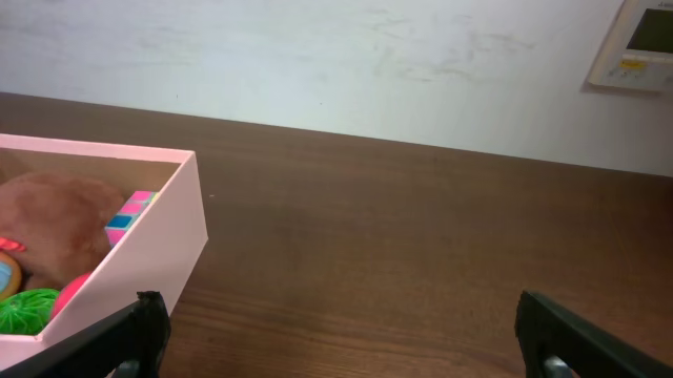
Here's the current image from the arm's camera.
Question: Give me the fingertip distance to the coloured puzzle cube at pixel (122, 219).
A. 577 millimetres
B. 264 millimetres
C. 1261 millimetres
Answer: B

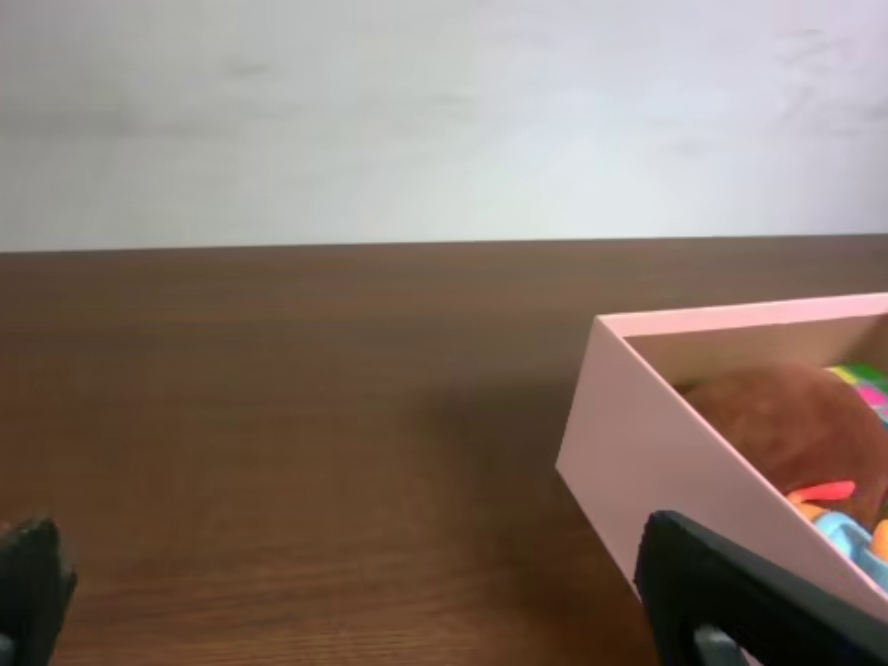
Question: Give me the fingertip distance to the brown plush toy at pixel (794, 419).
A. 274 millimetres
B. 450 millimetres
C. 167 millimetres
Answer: A

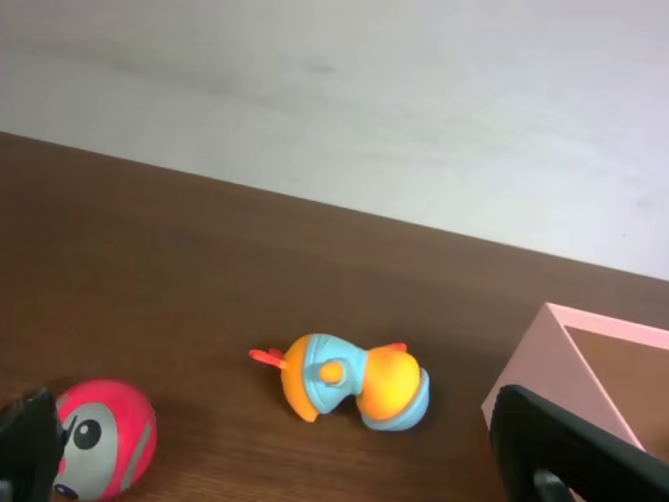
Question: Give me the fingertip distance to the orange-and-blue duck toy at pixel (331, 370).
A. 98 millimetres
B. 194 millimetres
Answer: B

